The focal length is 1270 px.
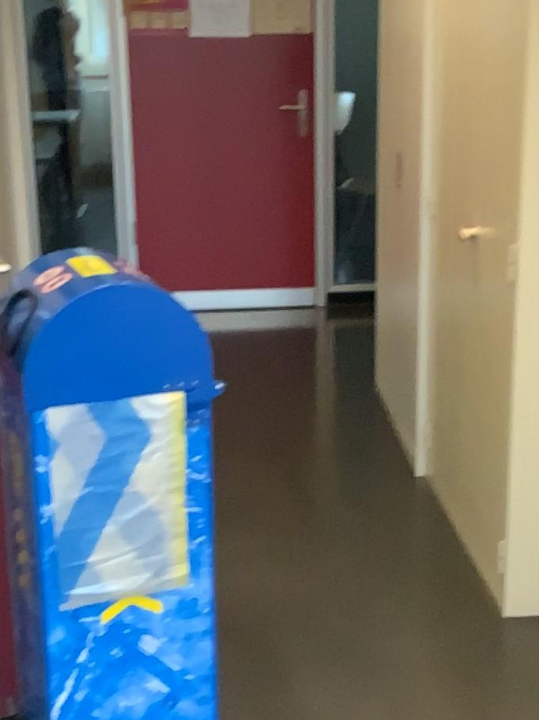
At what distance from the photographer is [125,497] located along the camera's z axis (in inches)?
99.7

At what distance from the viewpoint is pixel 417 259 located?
4.23 m

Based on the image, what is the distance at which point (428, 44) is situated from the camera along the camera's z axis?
3905mm

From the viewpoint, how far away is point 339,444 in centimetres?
468

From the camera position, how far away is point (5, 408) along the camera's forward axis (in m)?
2.65

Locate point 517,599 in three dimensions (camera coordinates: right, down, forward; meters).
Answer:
(0.66, 0.64, 3.37)

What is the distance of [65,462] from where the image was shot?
8.10 ft

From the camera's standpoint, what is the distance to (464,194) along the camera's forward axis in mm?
3588

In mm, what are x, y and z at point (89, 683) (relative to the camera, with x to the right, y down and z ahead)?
(-372, 666, 2638)

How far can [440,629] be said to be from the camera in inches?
131

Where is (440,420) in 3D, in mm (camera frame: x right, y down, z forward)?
(521, 185, 3862)

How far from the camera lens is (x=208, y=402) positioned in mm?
3538
